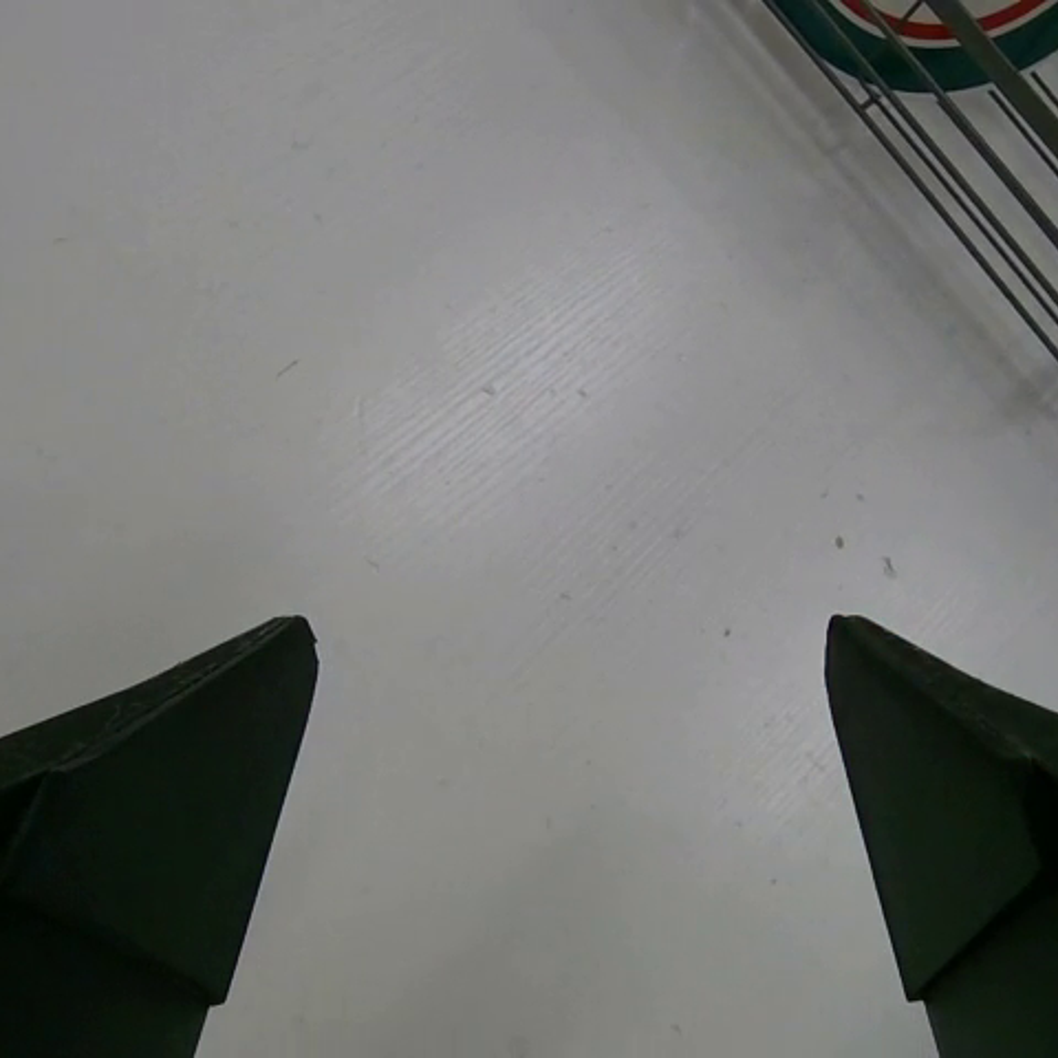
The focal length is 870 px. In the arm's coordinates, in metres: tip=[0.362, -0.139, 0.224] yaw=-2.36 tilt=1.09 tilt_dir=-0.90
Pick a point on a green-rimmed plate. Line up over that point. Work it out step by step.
Green-rimmed plate: pixel (1028, 31)
Where the gripper would land: (472, 677)
Error right in the image ≈ 0.215 m
Error up in the image ≈ 0.262 m
Image right, in the arm's axes = (cos(yaw), sin(yaw)) = (cos(-2.36), sin(-2.36)) = (-0.710, -0.704)
Image up, in the arm's axes = (-sin(yaw), cos(yaw)) = (0.704, -0.710)
Move = error right * image right + error up * image up = 0.215 * (-0.710, -0.704) + 0.262 * (0.704, -0.710) = (0.032, -0.337) m
Goal = tip + move = (0.362, -0.139) + (0.032, -0.337) = (0.394, -0.476) m
Length of the move = sqrt(0.032^2 + (-0.337)^2) = 0.339 m
Already lined up (within 0.02 m)? 0.339 >= 0.02, so no
